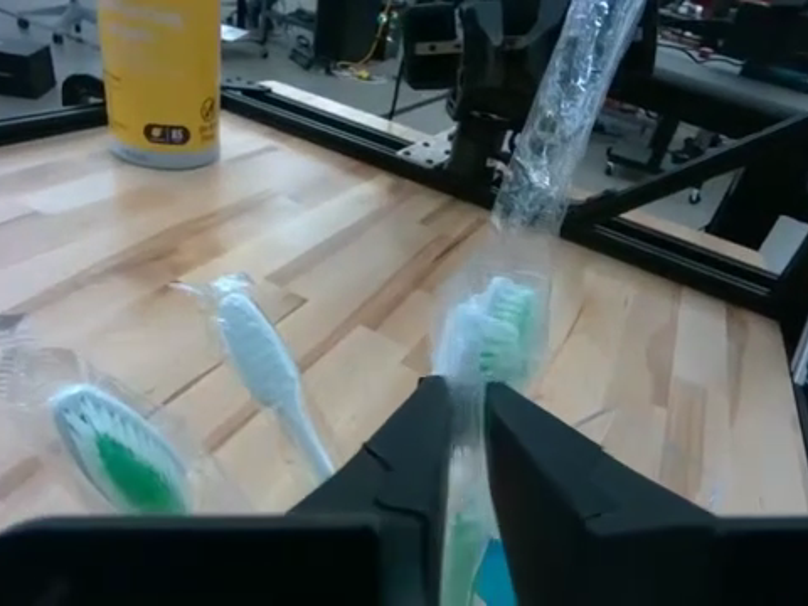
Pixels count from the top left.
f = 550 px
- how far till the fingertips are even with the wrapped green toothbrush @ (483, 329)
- 2.1cm
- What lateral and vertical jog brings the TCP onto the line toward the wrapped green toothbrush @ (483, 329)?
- Right 0.5cm, up 0.7cm
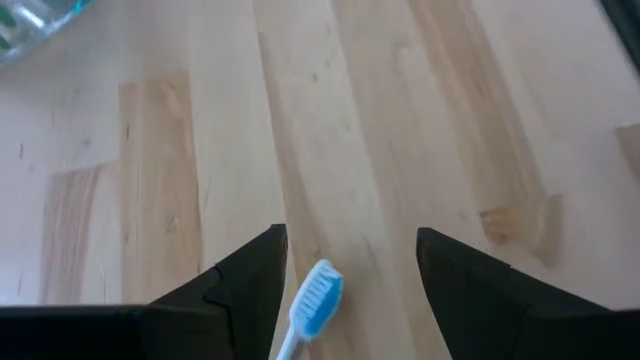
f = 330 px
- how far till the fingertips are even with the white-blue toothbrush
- 1.6cm
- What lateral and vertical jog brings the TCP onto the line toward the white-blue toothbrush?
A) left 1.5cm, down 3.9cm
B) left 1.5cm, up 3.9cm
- A) left 1.5cm, down 3.9cm
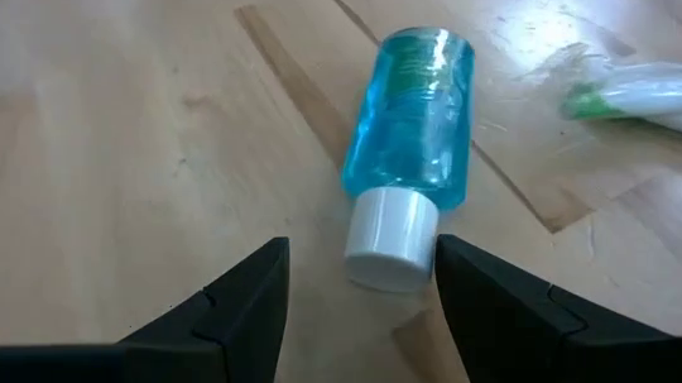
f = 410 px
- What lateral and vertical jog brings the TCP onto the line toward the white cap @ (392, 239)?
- Right 0.4cm, up 1.0cm
